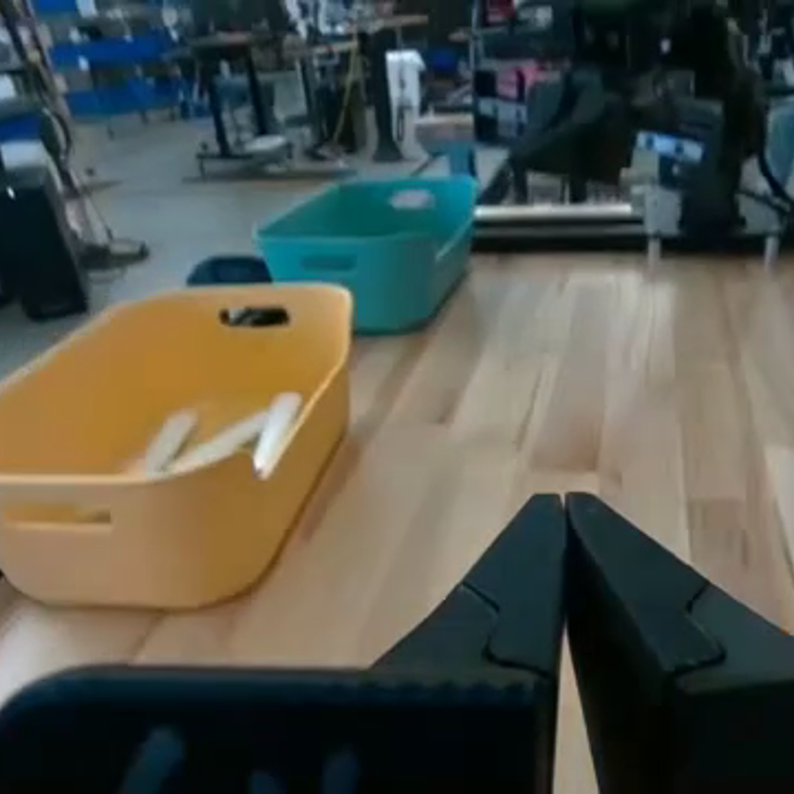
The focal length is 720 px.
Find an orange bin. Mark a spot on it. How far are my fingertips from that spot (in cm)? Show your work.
Where the fingertips would meet: pixel (569, 528), depth ≈ 11.0 cm
Orange bin: pixel (104, 537), depth ≈ 26.8 cm
Forward = object depth - fingertip depth = 26.8 - 11.0 = 15.8 cm
Right of the fingertips ≈ -16.0 cm
Down from the fingertips ≈ 3.1 cm
Straight-line distance = √(forward² + right² + down²) = √(15.8² + (-16.0)² + 3.1²) = 22.7 cm
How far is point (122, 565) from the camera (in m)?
0.28
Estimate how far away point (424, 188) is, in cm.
67.3
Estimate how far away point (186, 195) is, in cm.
481.6
